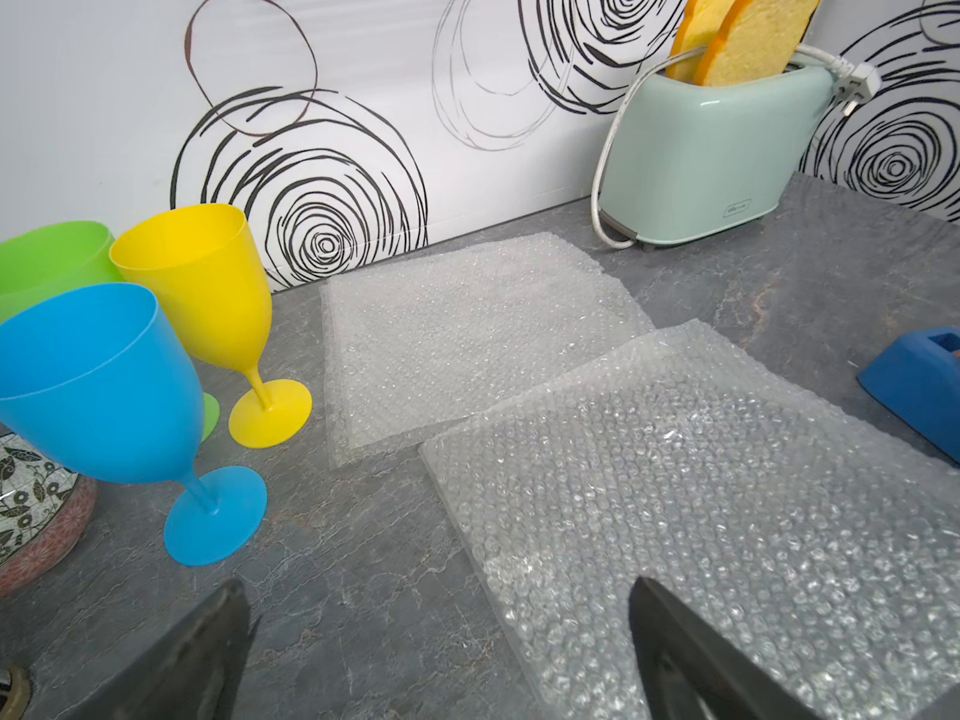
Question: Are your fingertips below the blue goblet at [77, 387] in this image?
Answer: Yep.

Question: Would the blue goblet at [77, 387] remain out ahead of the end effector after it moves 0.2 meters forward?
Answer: nope

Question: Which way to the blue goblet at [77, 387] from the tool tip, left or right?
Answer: Hmm, left.

